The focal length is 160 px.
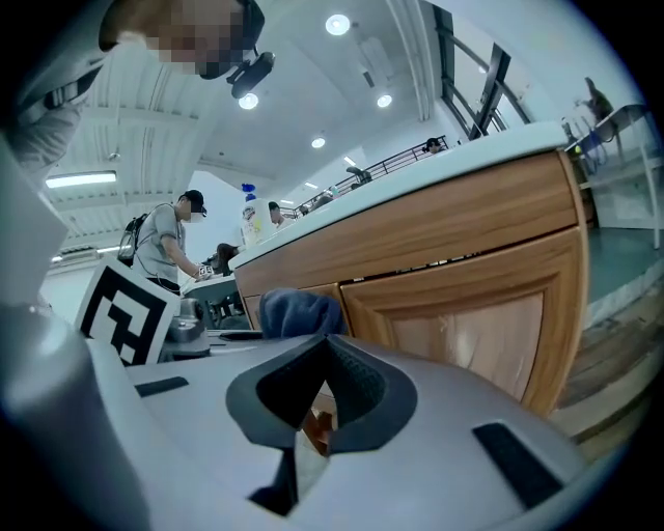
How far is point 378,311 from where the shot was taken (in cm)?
17.3

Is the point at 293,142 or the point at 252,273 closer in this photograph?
the point at 252,273

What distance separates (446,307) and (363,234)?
11.6cm

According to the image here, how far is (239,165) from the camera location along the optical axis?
181.27 inches

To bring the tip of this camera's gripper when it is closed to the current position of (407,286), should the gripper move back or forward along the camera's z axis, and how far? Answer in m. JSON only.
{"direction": "forward", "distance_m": 0.044}

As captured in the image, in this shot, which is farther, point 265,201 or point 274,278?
point 265,201

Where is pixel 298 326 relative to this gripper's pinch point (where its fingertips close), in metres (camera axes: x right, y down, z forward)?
(-0.024, 0.012, 0.043)

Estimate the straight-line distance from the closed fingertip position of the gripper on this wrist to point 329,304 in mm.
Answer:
67

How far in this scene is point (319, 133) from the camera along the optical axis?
4.60 meters

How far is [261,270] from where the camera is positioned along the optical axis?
0.28 meters

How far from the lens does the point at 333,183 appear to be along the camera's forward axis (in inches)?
243.90

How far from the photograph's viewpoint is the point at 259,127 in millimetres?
3663

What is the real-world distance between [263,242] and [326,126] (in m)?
6.17

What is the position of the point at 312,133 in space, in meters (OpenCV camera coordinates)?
(-0.581, -4.429, 4.532)

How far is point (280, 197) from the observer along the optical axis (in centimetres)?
627.2

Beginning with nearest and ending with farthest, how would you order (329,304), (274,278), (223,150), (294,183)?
(329,304), (274,278), (223,150), (294,183)

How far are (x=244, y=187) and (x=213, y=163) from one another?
607.5 cm

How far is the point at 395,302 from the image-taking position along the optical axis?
0.523ft

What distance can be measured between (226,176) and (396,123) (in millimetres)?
6283

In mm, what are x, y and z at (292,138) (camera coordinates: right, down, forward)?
(-1277, -4185, 4473)

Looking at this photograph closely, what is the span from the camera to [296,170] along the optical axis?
5715 mm

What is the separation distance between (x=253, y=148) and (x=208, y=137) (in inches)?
59.94

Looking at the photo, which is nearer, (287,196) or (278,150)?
(278,150)

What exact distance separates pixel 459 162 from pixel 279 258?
258mm

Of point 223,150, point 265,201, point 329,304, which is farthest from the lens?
point 223,150

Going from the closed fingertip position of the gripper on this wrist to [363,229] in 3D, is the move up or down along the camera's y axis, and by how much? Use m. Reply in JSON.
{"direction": "up", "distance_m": 0.088}

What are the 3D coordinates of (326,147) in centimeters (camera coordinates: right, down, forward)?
(-12.8, -433.7, 523.5)
